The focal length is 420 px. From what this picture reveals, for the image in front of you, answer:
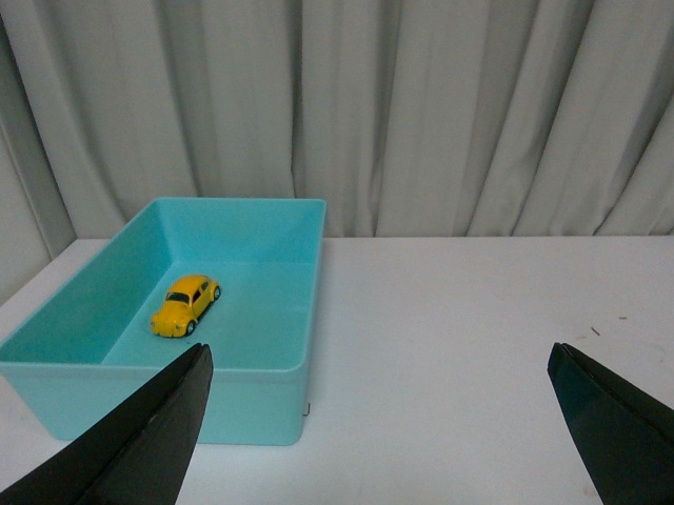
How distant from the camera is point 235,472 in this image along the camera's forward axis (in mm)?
342

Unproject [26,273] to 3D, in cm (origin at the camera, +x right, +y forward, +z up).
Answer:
(-42.7, 57.3, -2.0)

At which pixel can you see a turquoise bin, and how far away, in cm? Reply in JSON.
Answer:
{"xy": [263, 401], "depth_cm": 31.6}

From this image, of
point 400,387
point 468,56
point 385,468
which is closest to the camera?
point 385,468

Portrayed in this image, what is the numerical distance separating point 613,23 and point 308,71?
37.3cm

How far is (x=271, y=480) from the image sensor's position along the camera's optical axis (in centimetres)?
33.7

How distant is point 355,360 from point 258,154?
31.3 centimetres

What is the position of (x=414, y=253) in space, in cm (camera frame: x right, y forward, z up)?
(12.1, 65.6, 0.9)

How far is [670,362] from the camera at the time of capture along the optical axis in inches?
17.88

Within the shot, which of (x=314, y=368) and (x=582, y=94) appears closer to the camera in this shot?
(x=314, y=368)

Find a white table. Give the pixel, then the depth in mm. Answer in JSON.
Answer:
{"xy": [452, 347], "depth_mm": 471}

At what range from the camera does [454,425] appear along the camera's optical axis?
386 mm

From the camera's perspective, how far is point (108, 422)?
2.83 inches

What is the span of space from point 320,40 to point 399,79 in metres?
0.109

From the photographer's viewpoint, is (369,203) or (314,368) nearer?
(314,368)

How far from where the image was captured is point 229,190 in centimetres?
61.3

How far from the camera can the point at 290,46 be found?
51.5 centimetres

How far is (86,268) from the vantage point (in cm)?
41.1

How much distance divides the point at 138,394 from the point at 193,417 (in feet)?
0.050
